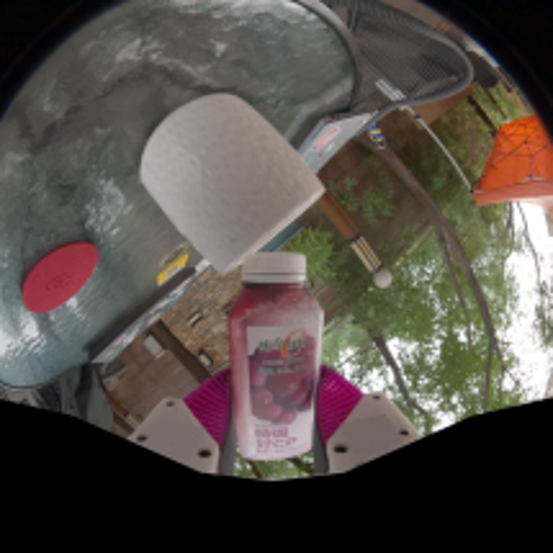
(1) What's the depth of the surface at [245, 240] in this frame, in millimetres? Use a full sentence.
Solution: In this image, the depth of the surface at [245, 240] is roughly 113 mm.
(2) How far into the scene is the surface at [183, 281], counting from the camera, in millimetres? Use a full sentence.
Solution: Seen from the camera, the surface at [183, 281] lies at a depth of 540 mm.
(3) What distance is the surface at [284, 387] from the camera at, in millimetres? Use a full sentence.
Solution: From the lens, the surface at [284, 387] is about 108 mm away.
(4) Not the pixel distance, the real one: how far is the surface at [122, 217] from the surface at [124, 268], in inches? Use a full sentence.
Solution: Measured point to point, the surface at [122, 217] and the surface at [124, 268] are 4.6 in apart.
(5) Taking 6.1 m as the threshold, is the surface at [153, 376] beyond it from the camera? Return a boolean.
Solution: false
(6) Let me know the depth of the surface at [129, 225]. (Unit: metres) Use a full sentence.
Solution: The surface at [129, 225] is at a depth of 0.191 m.
